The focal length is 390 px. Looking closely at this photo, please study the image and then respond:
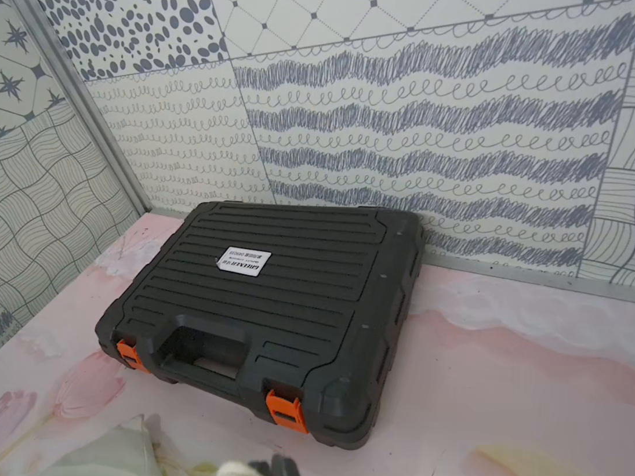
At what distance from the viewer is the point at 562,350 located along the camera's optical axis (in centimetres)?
42.0

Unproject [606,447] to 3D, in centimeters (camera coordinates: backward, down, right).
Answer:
(-34.9, 16.3, 23.5)

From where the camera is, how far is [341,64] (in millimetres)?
463

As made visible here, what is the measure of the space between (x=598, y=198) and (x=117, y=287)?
684 mm

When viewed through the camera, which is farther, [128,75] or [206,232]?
[128,75]

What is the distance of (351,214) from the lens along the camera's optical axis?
527mm

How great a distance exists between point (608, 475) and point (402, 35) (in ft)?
1.32

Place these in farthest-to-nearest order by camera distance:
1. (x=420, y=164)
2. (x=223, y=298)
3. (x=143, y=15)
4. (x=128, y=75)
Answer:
1. (x=128, y=75)
2. (x=143, y=15)
3. (x=420, y=164)
4. (x=223, y=298)

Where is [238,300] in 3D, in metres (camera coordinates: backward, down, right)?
(-0.452, 0.070, -0.096)

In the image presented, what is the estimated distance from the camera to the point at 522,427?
0.37 metres

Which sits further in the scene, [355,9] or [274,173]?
[274,173]

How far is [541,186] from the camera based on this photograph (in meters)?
0.45

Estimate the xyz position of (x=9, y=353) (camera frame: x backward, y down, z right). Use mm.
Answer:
(-586, 183, -521)

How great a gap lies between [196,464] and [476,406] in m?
0.29

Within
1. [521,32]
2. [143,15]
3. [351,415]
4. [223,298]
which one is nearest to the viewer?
[351,415]

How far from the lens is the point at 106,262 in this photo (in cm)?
72.0

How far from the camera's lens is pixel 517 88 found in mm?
404

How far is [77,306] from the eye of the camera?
2.094 feet

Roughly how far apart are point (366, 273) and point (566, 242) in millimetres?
228

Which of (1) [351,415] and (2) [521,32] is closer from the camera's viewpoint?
(1) [351,415]

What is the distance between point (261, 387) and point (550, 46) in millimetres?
381

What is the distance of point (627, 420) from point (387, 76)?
0.37m

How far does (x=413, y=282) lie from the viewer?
467 millimetres
